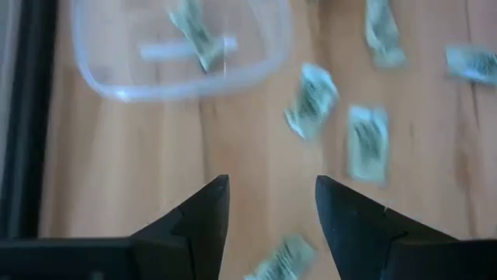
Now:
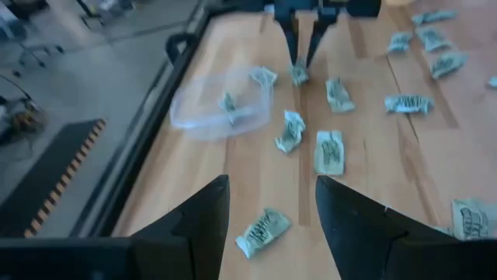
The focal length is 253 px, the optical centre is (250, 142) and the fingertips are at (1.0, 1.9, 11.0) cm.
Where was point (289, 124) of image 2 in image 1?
[307, 86]
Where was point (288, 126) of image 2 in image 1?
[306, 88]
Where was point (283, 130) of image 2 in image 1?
[298, 94]
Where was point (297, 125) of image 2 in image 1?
[323, 92]
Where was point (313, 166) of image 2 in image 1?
[344, 163]
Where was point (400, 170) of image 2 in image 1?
[450, 174]
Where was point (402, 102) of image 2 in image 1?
[474, 64]
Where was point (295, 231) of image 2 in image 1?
[321, 261]
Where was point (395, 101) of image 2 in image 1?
[465, 60]
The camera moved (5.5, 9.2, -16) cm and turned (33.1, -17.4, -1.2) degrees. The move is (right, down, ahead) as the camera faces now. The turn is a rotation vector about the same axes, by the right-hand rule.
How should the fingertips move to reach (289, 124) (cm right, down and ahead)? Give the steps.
Match in image 1: (307, 86)
Lens distortion: small
With the camera's turn undone = (307, 86) rotated by (-33.1, 17.4, 1.2) degrees = (404, 244)
Parallax in y = 244 − 124 = 120 px
Pixels from centre = 244 − 142 = 102 px
Depth = (focal length × move down − pixels from centre × move ahead) / parallax = (253 × 9.2 − 102 × (-16)) / 120 = (2327.6 − (-1632)) / 120 = 3959.6 / 120 = 33.0 cm
Right of the camera = (x − centre x) × depth / focal length = (289 − 250) × 33.0 / 253 = 5.1 cm
Down from the camera = (y − centre y) × depth / focal length = (124 − 142) × 33.0 / 253 = -2.3 cm
Offset = (right, down, depth) − fingertips = (5.1, -2.3, 33.0) − (1.0, 1.9, 11.0) = (4.1, -4.2, 22.0) cm
Between the fingers? no
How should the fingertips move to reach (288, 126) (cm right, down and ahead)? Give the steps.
Match in image 1: (306, 88)
Lens distortion: small
With the camera's turn undone = (306, 88) rotated by (-33.1, 17.4, 1.2) degrees = (403, 246)
Parallax in y = 246 − 126 = 120 px
Pixels from centre = 246 − 142 = 104 px
Depth = (focal length × move down − pixels from centre × move ahead) / parallax = (253 × 9.2 − 104 × (-16)) / 120 = (2327.6 − (-1664)) / 120 = 3991.6 / 120 = 33.3 cm
Right of the camera = (x − centre x) × depth / focal length = (288 − 250) × 33.3 / 253 = 5.0 cm
Down from the camera = (y − centre y) × depth / focal length = (126 − 142) × 33.3 / 253 = -2.1 cm
Offset = (right, down, depth) − fingertips = (5.0, -2.1, 33.3) − (1.0, 1.9, 11.0) = (4.0, -4.0, 22.3) cm
Between the fingers? no
